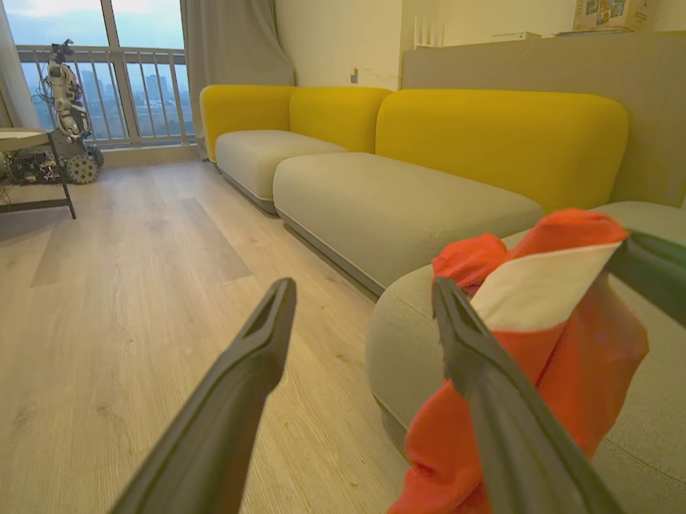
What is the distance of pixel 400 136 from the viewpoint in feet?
5.731

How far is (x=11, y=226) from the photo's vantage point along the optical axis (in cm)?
187.6

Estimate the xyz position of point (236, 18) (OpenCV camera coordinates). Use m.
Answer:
(-0.940, -2.107, 3.046)

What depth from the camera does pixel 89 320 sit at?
1142 millimetres

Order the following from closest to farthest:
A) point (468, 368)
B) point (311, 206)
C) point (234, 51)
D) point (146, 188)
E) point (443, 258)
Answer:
point (468, 368) → point (443, 258) → point (311, 206) → point (146, 188) → point (234, 51)

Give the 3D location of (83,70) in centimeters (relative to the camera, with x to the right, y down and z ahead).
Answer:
(-222.0, -160.3, 302.2)

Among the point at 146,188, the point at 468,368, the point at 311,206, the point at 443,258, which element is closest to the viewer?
the point at 468,368

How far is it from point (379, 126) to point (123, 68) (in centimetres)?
264.7

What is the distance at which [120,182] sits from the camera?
2.690 metres

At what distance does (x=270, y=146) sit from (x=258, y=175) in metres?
0.176

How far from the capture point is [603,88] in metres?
1.114

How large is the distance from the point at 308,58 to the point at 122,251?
2335mm

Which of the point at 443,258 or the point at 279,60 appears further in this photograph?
the point at 279,60

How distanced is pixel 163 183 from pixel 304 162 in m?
1.586

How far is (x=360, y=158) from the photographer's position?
1.582 m

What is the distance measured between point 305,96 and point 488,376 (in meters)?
2.779

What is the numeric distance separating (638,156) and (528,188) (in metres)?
0.371

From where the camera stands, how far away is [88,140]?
10.233ft

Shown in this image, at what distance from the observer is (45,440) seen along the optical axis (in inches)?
29.89

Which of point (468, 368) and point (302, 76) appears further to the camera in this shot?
point (302, 76)

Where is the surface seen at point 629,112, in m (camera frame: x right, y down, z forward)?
(0.966, -0.489, 1.059)

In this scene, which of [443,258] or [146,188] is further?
[146,188]

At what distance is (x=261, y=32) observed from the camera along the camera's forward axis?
3123 millimetres
